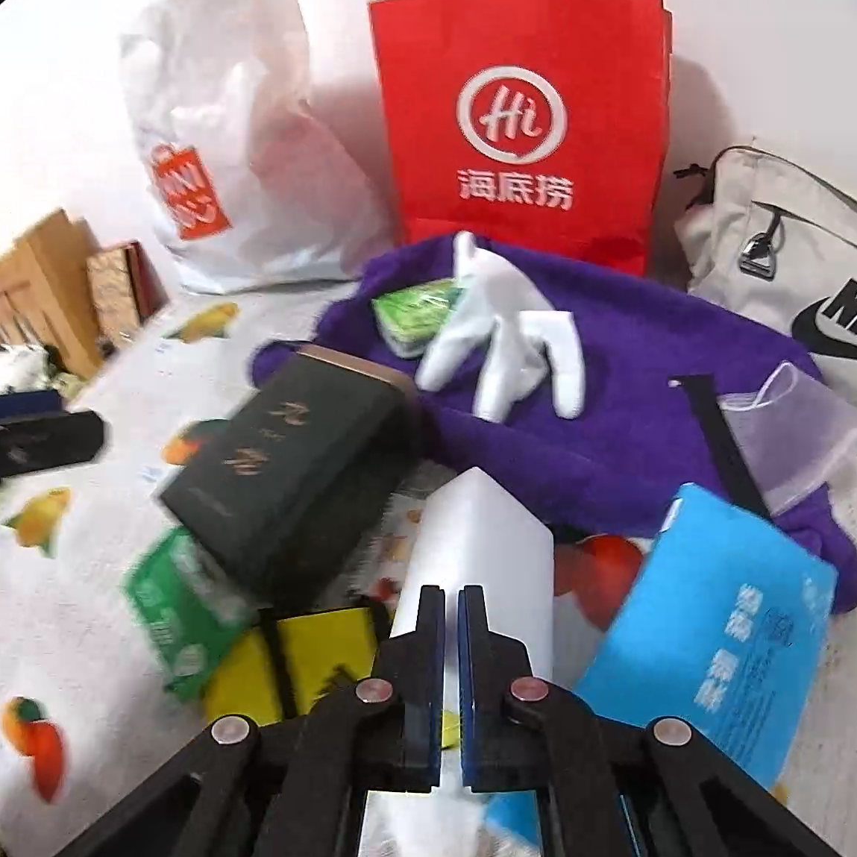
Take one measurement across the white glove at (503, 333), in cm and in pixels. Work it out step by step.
Actual span ≈ 8.4 cm
Opposite edges: (450, 318), (582, 356)
Span in the image = √((582 − 450)² + (356 − 318)²) = 137 px
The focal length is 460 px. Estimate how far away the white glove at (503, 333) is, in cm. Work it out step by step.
Depth = focal length × actual span ÷ span in the image = 460 × 8.4 ÷ 137 = 28.2 cm
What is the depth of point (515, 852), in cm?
14.0
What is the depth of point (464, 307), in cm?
26.2
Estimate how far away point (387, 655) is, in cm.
9.3
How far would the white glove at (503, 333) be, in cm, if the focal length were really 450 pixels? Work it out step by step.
Depth = focal length × actual span ÷ span in the image = 450 × 8.4 ÷ 137 = 27.6 cm
